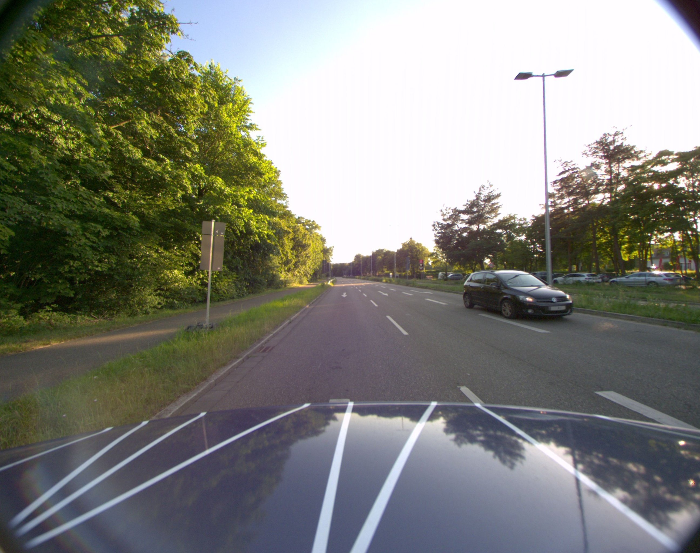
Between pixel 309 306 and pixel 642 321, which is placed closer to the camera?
pixel 642 321

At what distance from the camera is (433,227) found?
39.4 m

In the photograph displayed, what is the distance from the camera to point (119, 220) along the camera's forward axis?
26.3 feet

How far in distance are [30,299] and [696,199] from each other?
52.6 m

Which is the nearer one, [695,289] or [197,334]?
[197,334]

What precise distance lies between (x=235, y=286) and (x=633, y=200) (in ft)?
149

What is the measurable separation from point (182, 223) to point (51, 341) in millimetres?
6683

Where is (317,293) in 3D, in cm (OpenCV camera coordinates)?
(-279, 122, 2061)

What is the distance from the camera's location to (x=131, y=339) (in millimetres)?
6473

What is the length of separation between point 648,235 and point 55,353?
46.9 m

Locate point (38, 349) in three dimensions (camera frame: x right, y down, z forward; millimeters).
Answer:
(-6752, 1513, 5304)

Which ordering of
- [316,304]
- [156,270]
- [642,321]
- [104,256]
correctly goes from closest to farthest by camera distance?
[642,321]
[104,256]
[156,270]
[316,304]

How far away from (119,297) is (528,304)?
1442 centimetres

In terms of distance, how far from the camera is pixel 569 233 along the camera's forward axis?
43.0 metres

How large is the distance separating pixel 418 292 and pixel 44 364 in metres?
20.1

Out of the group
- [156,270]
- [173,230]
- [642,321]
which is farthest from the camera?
[173,230]

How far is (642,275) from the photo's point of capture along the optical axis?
20.6 meters

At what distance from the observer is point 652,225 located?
27423 millimetres

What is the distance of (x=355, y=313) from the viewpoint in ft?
35.8

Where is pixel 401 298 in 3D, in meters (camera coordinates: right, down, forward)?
(3.43, 1.30, 16.77)

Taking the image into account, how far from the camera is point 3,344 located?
5566 mm

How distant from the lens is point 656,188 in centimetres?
2749

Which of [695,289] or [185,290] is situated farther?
[695,289]
